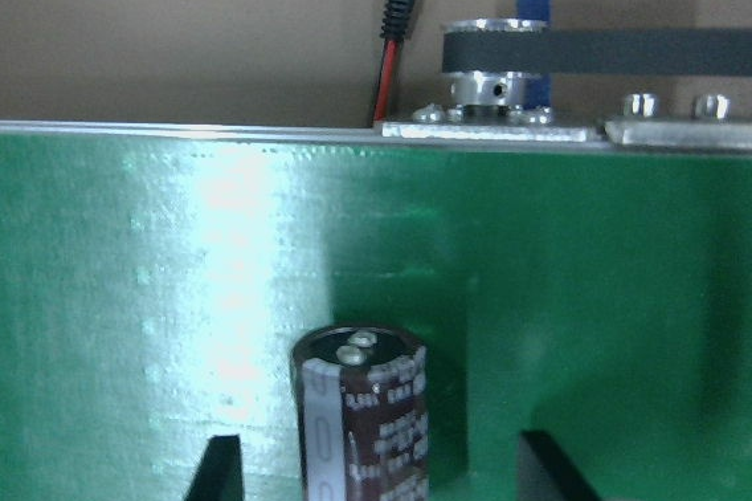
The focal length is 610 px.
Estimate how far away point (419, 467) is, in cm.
14.3
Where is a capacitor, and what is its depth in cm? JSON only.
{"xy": [362, 445], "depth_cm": 13.5}
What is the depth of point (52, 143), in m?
0.165
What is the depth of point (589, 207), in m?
0.136
